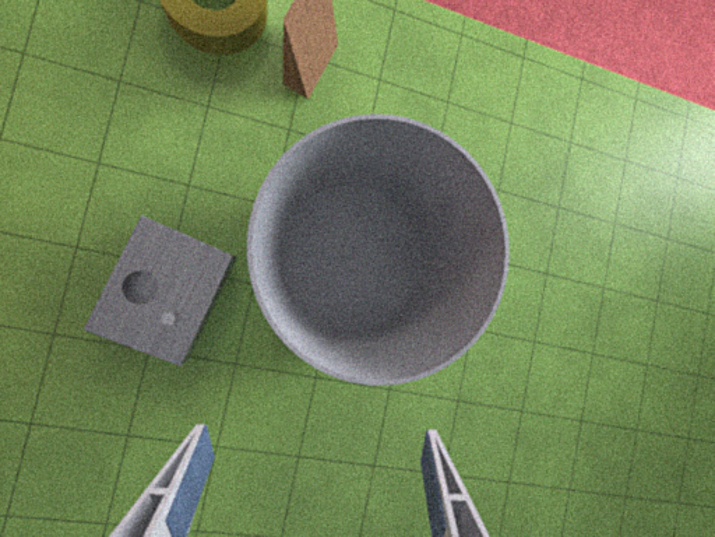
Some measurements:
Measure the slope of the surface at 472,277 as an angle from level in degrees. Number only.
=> 84
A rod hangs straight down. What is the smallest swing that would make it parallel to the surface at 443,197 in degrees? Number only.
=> 7
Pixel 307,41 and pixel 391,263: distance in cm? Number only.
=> 14
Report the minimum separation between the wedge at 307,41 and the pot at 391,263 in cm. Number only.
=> 6
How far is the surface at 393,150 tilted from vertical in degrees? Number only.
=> 6
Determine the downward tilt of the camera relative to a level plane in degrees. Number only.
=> 79
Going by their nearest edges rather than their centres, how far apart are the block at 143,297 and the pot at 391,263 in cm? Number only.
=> 2
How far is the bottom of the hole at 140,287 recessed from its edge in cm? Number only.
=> 1
